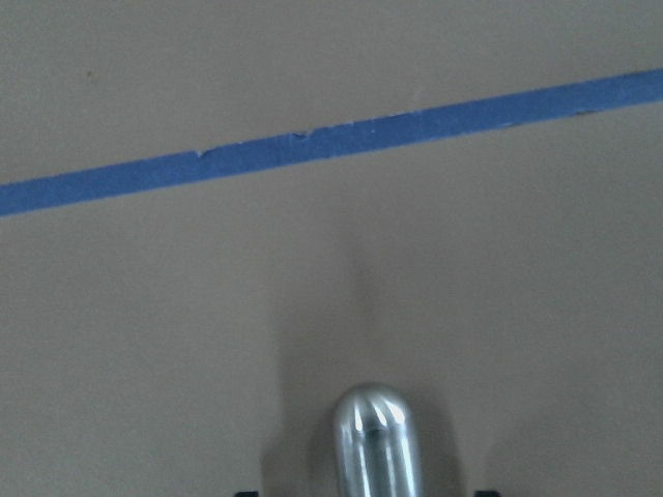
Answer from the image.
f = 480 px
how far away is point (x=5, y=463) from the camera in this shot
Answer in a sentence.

In this image, the depth of point (x=5, y=463) is roughly 15.5 cm.

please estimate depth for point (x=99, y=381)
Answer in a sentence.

The z-distance from the camera to point (x=99, y=381) is 15.4 cm.

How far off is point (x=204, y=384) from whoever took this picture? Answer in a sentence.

The depth of point (x=204, y=384) is 15.3 cm.

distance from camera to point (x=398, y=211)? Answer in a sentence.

Point (x=398, y=211) has a depth from the camera of 15.1 cm.

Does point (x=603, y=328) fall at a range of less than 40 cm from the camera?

yes

